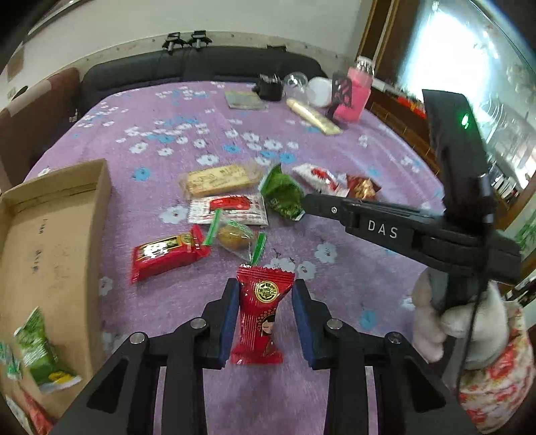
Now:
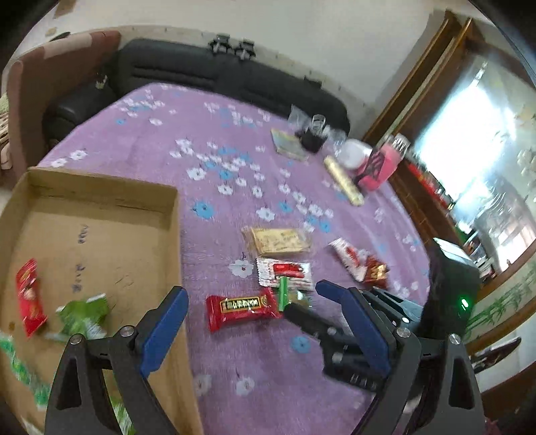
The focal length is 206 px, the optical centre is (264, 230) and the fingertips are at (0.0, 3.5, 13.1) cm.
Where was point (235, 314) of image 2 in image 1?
[152, 259]
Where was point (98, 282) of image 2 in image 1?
[49, 258]
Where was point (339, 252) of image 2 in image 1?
[304, 176]
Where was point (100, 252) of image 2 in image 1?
[52, 235]
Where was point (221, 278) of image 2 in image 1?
[150, 228]
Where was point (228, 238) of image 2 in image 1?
[163, 191]
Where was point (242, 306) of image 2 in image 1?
[159, 248]
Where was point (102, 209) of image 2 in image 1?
[56, 203]
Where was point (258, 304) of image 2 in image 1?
[178, 243]
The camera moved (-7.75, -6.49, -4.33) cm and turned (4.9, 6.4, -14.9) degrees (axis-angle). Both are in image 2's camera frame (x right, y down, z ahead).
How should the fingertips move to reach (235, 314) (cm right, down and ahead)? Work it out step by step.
Same point in image 1: (152, 259)
Lens distortion: too large to triangulate
Estimated depth: about 16.7 cm
Right of the camera: about -2.5 cm
Down from the camera: about 7.3 cm
Offset = (right, down, depth) - fingertips = (-2.5, 7.3, 16.7) - (0.0, 3.5, 13.1) = (-2.5, 3.8, 3.6) cm
Would closing now pinch that exact spot? no
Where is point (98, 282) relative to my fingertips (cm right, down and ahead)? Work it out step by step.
Same point in image 1: (49, 258)
Lens distortion: too large to triangulate
Estimated depth: about 13.1 cm
Right of the camera: about -14.4 cm
Down from the camera: about 4.5 cm
Offset = (right, down, depth) - fingertips = (-14.4, 4.5, 13.1) - (0.0, 3.5, 13.1) = (-14.4, 1.0, 0.0) cm
Would closing now pinch that exact spot? no
